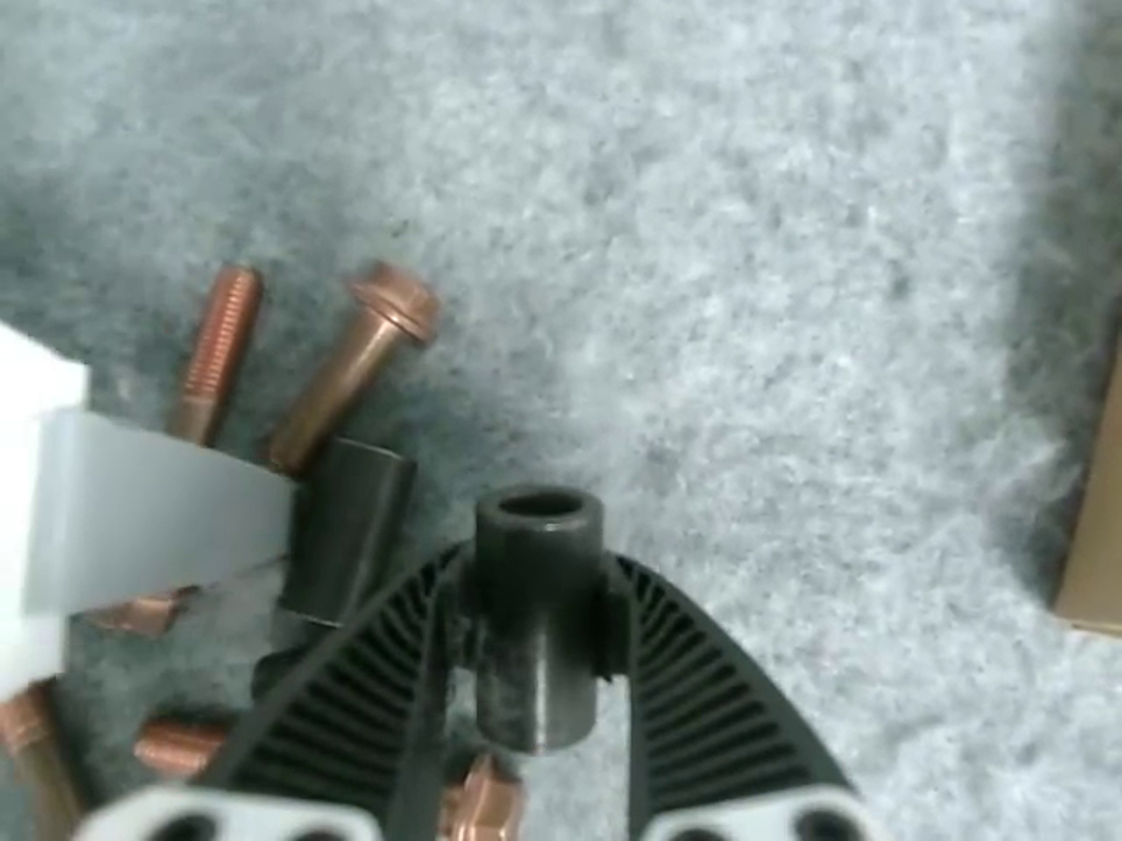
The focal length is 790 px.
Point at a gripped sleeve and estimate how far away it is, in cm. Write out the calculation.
Position in the image: (539, 614)
Edge pixels: (539, 486), (539, 754)
Span in pixels = 754 - 486 = 268 px
Actual span: about 4.0 cm
Distance from the camera = focal length * actual span / span in pixels = 790 * 4.0 / 268 = 11.8 cm
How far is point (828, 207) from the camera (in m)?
0.165
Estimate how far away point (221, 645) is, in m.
0.153
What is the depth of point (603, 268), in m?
0.164
